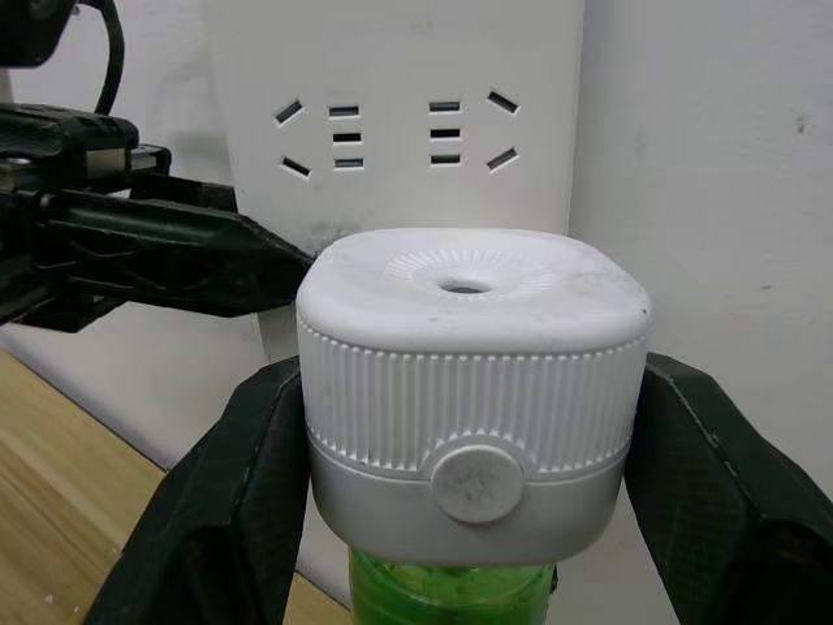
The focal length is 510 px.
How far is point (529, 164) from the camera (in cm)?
11.8
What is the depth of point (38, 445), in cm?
37.2
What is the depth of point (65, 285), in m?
0.129
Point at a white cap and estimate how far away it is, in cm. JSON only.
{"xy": [473, 358], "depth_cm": 6.6}
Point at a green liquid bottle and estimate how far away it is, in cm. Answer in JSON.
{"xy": [392, 593], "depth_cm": 8.9}
